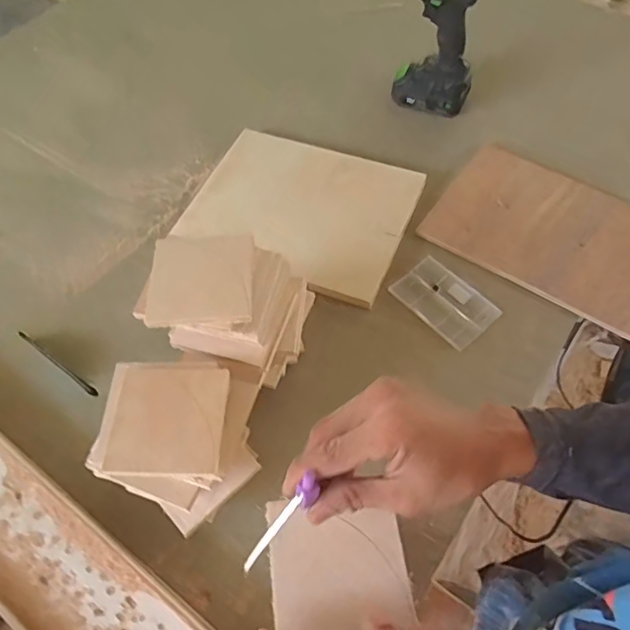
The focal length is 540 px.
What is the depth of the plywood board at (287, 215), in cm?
79.4
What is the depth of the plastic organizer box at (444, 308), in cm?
70.8
